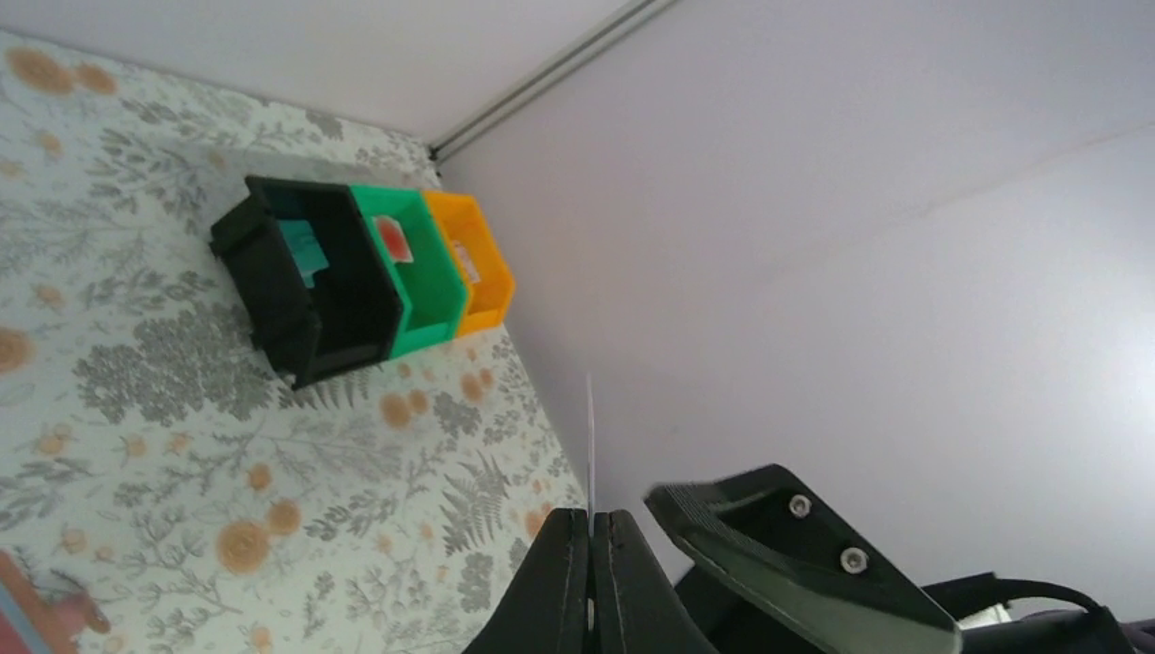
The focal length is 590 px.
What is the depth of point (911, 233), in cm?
76.1
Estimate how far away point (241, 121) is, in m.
0.619
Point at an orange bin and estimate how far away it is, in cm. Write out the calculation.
Location: (455, 210)
Opposite edges: (458, 195), (490, 327)
Size in the image = sqrt((490 - 458)^2 + (327 - 195)^2) = 136 px
Actual size ≈ 18.4 cm
Distance = focal length * actual size / size in the image = 590 * 18.4 / 136 = 79.8 cm
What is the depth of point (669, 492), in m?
0.134
